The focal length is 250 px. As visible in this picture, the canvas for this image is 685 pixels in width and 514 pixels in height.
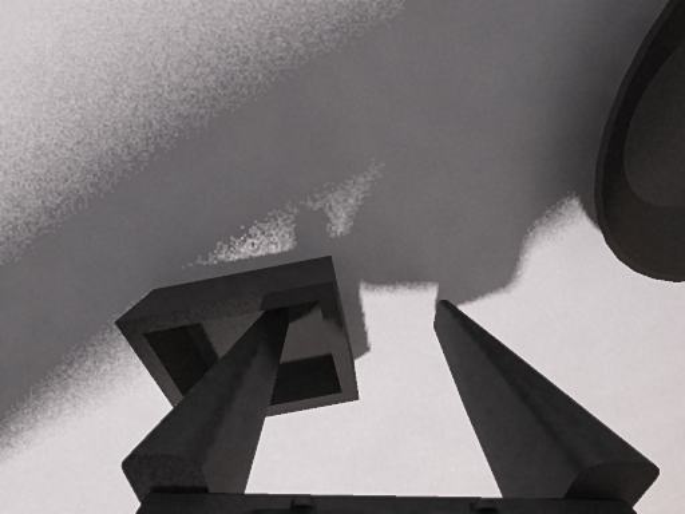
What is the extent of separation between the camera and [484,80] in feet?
0.330

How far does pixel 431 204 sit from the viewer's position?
11.9 centimetres

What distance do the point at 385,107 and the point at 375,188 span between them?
0.032 meters

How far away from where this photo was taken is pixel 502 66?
0.325 ft

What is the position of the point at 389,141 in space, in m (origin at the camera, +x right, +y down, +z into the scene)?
(0.020, -0.049, 0.107)

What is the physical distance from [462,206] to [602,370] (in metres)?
0.169

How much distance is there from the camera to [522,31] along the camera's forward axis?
95 millimetres

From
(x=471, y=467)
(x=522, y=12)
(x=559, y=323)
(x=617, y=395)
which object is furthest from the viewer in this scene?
(x=471, y=467)

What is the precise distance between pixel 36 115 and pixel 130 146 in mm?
32

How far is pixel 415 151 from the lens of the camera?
11.0cm

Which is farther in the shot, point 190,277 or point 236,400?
point 190,277

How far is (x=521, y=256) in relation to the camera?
0.134m

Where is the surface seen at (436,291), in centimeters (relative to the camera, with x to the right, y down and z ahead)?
(5.2, 1.9, 14.0)

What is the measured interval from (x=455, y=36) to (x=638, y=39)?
0.074m

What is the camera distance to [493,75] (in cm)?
10.0

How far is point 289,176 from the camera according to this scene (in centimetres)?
11.0

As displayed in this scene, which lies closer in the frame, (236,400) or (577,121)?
(236,400)

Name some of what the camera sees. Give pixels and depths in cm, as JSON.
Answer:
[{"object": "tray", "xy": [242, 295], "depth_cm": 10.5}]
